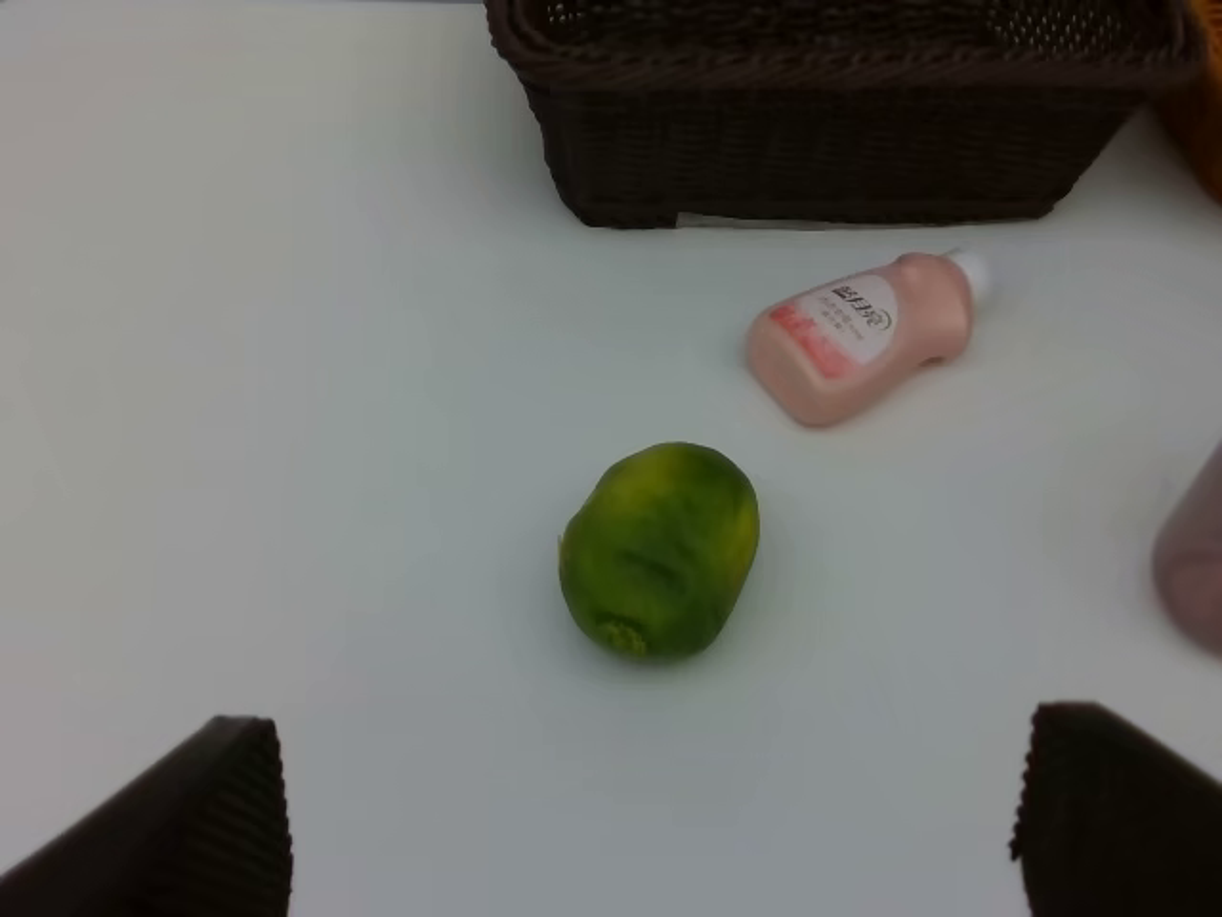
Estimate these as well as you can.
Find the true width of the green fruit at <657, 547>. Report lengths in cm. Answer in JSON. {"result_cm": 6}
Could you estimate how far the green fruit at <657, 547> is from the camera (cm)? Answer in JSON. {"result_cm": 36}
